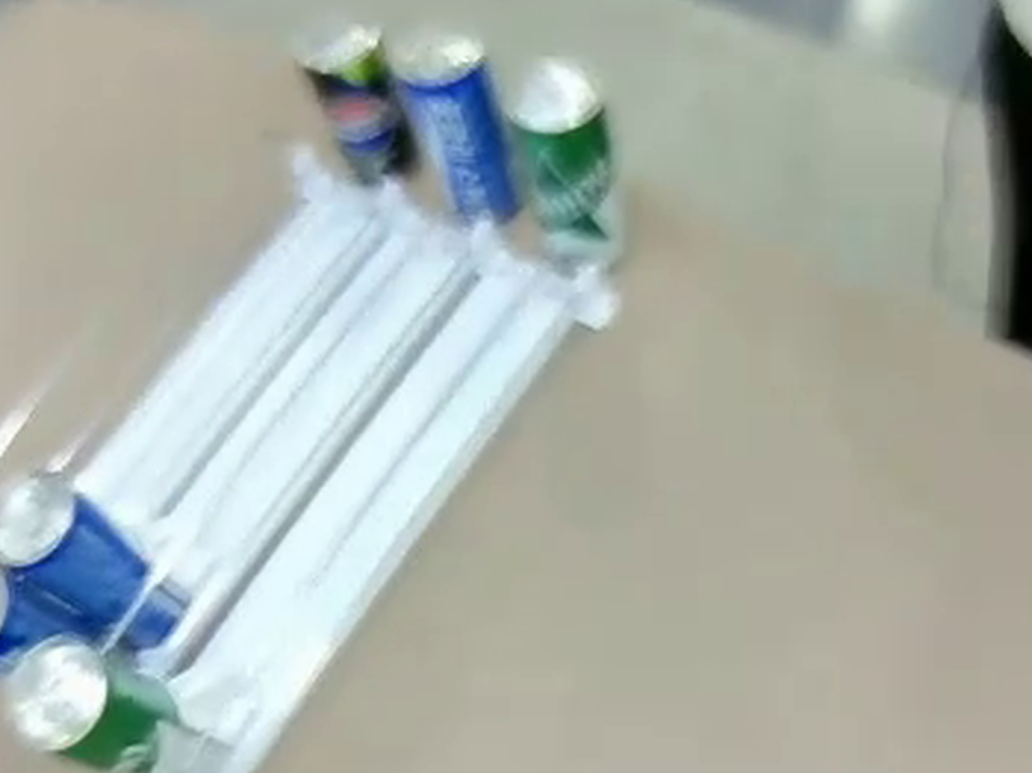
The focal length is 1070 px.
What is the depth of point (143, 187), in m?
0.751
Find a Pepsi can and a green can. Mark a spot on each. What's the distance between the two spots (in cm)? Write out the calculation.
Pepsi can: at (48, 532), depth ≈ 47.0 cm
Green can: at (558, 119), depth ≈ 52.6 cm
Difference in the image plane ≈ 31.9 cm
Depth difference = 52.6 − 47.0 = 5.6 cm
Straight-line distance = √(difference in the image plane² + depth difference²) = √(31.9² + 5.6²) = 32.4 cm
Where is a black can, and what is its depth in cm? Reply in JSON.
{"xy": [343, 60], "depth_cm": 59.9}
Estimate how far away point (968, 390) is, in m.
0.561
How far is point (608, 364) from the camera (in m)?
0.610
